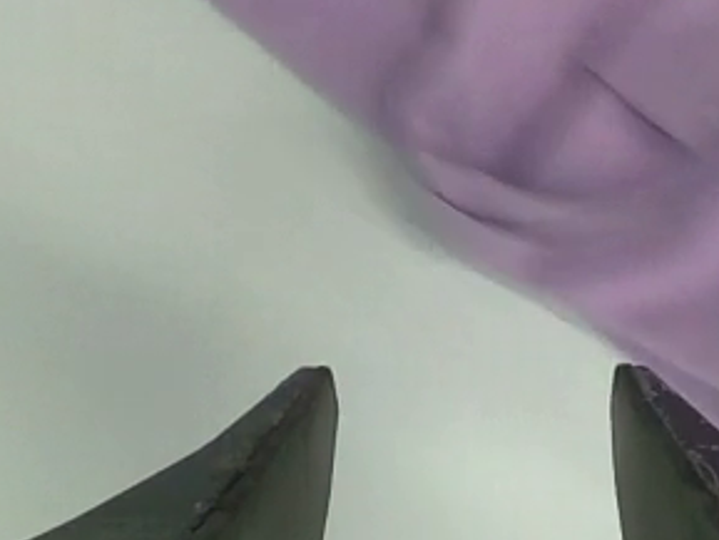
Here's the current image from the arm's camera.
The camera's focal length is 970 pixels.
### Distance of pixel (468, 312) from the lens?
0.278 m

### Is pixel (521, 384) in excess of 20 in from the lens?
no

